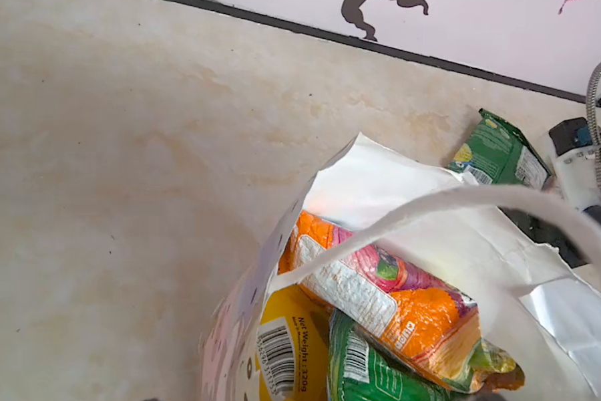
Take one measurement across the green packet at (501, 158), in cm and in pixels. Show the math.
Real span ≈ 12.7 cm
Opposite edges: (468, 139), (544, 183)
Span in the image = sqrt((544 - 468)^2 + (183 - 139)^2) = 88 px
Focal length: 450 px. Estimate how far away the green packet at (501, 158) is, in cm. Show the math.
Depth = focal length * real span / span in the image = 450 * 12.7 / 88 = 64.9 cm
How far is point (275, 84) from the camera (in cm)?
54.7
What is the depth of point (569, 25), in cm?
73.9
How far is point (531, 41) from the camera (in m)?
0.756
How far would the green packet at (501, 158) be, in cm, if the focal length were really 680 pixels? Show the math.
Depth = focal length * real span / span in the image = 680 * 12.7 / 88 = 98.1 cm
